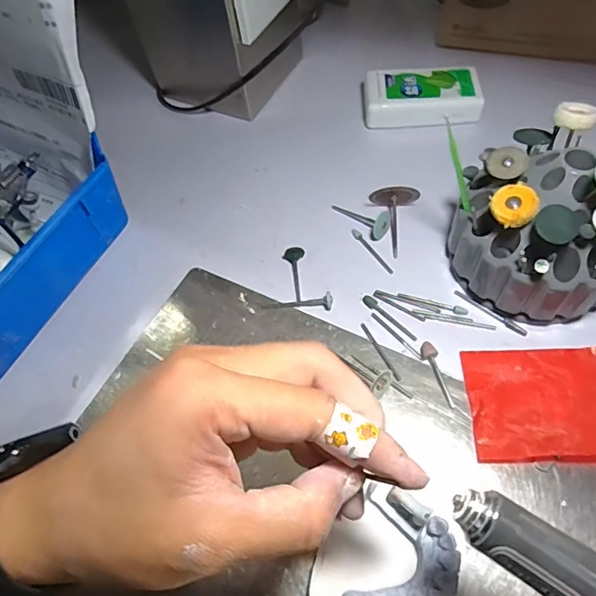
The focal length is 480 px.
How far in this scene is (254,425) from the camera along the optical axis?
6.12 inches

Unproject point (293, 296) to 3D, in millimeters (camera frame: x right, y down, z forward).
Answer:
(-3, -1, 322)

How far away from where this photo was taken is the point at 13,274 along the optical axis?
0.28 m

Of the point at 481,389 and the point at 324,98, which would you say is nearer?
the point at 481,389

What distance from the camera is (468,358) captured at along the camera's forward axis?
0.29 m

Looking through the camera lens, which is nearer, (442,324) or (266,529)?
(266,529)

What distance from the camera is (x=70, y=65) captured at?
0.888ft

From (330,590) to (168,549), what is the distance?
11.0 centimetres

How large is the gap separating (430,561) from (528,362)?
131 mm

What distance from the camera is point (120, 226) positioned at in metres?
0.36

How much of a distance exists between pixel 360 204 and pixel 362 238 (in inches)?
1.32

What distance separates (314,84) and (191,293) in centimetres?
23.9

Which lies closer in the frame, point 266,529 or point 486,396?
point 266,529

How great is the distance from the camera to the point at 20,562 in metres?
0.16

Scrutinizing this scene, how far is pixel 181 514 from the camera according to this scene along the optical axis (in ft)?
0.49

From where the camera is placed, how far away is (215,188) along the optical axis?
1.245 feet

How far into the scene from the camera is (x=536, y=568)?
6.02 inches

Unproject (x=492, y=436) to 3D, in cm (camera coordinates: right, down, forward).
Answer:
(10.6, 7.6, 26.0)

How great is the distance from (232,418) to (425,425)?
15.4cm

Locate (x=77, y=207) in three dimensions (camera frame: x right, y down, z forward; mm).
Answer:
(-140, -58, 302)

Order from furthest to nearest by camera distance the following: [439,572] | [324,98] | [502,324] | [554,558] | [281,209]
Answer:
1. [324,98]
2. [281,209]
3. [502,324]
4. [439,572]
5. [554,558]

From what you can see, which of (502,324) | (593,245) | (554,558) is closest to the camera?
(554,558)
